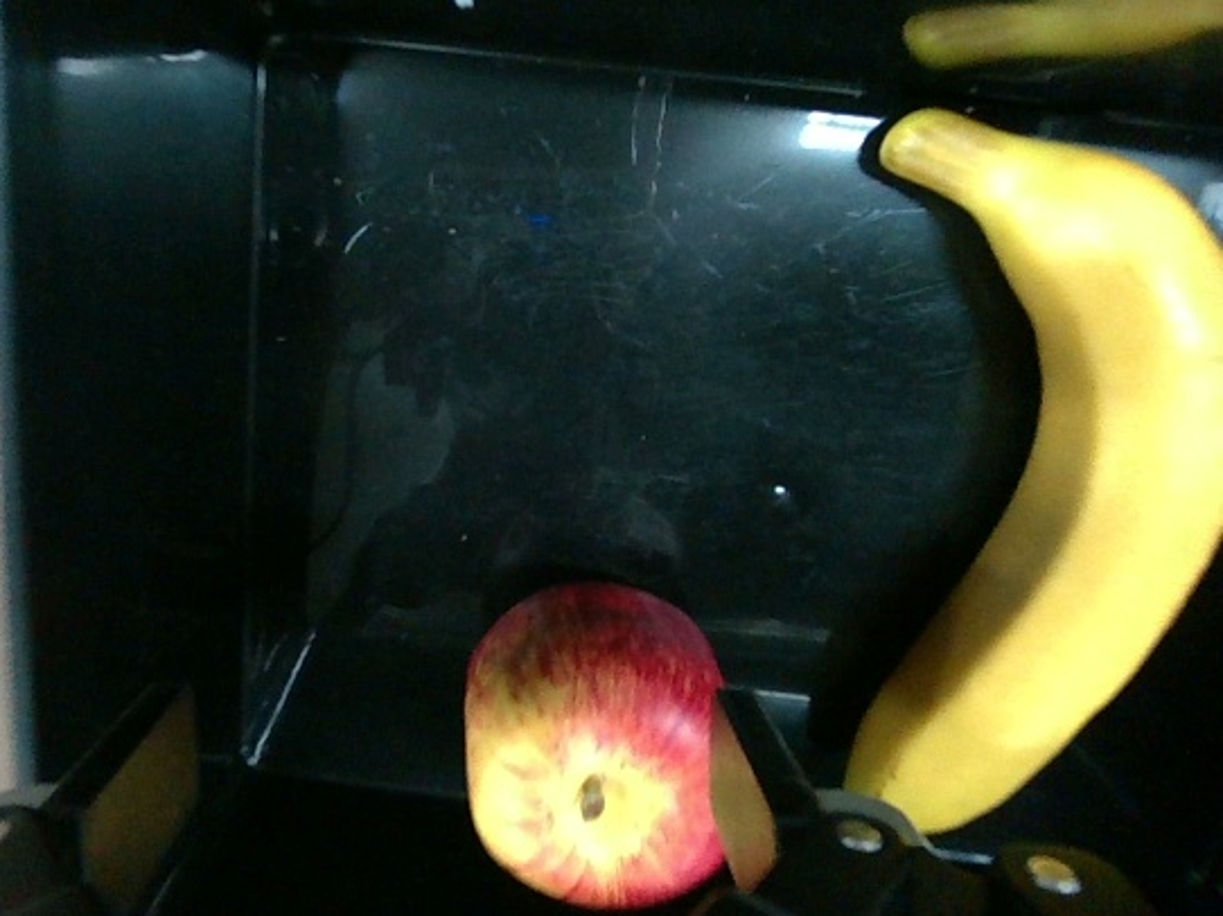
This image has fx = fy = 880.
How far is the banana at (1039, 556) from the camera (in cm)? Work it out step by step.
Physical size ≈ 15.8 cm
Edges: (1027, 780), (1062, 142)
Size in pixels = √((1062 - 1027)² + (780 - 142)²) = 639 px
Depth = focal length · physical size / size in pixels = 880 · 15.8 / 639 = 21.8 cm
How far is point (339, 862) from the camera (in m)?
0.246
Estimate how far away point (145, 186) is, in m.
0.176
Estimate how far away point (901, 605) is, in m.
0.248
